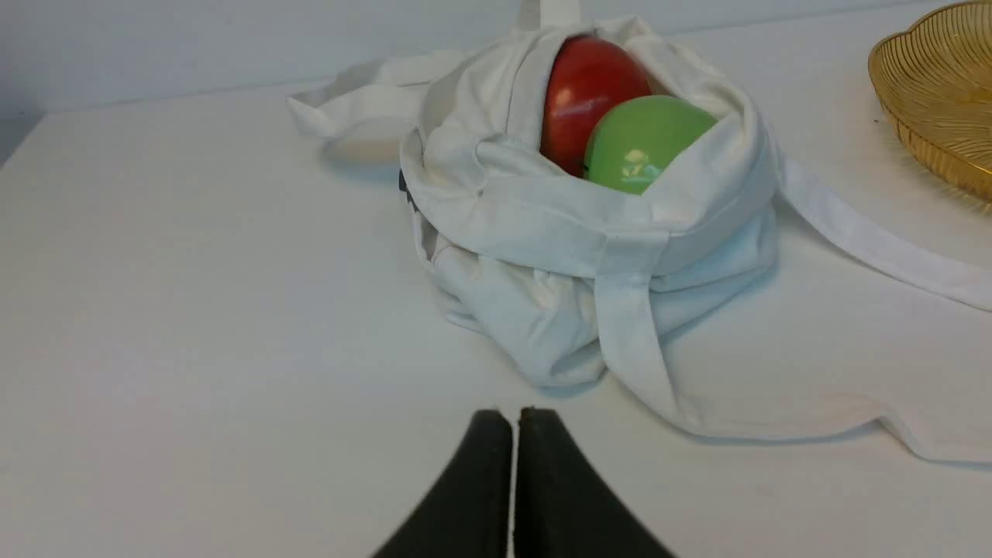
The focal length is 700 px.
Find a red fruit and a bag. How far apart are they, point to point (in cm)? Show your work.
Red fruit: at (597, 80), depth ≈ 35.2 cm
Bag: at (576, 266), depth ≈ 28.5 cm
Gap in the image plane ≈ 9.7 cm
Depth gap = 35.2 - 28.5 = 6.7 cm
Total distance = sqrt(gap in the image plane^2 + depth gap^2) = sqrt(9.7^2 + 6.7^2) = 11.8 cm
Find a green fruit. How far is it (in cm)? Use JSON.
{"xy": [652, 125], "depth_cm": 30.9}
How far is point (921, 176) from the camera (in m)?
0.38
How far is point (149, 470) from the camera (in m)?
0.28
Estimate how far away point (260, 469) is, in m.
0.28
